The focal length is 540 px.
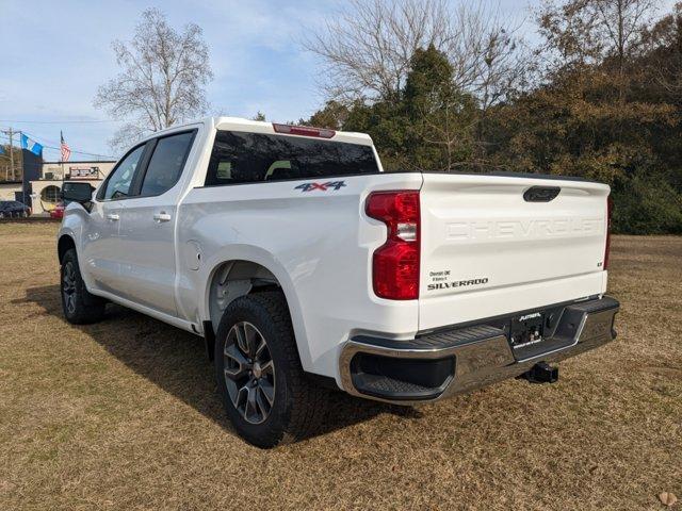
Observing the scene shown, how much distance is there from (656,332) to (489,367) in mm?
3614

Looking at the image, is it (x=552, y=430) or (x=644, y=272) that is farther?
(x=644, y=272)

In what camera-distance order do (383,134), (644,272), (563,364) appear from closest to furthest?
(563,364), (644,272), (383,134)

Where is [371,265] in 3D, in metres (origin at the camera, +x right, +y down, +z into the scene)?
(0.13, 0.04, 2.33)

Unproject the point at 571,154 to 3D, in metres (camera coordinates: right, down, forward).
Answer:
(9.24, -4.03, 21.73)

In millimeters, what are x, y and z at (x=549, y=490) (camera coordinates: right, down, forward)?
(999, 1126, 2602)

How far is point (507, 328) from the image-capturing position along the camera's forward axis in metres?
2.75

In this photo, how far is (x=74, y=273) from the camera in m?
5.75

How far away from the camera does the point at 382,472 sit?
2771 mm

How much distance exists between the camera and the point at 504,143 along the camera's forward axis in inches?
884

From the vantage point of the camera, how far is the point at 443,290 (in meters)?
2.43

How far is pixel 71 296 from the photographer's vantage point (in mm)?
5855

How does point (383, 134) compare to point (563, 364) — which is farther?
point (383, 134)

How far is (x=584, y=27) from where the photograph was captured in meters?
22.6

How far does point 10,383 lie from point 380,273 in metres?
3.30

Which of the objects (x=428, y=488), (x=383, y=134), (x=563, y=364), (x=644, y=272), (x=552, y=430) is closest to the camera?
(x=428, y=488)

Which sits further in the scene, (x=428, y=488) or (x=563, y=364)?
(x=563, y=364)

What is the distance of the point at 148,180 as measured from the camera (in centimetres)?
435

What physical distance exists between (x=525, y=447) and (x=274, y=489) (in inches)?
55.2

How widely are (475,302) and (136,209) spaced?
2858mm

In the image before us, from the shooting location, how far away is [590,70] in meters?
21.7

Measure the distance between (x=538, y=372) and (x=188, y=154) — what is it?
8.88ft

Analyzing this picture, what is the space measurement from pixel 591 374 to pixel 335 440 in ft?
7.19
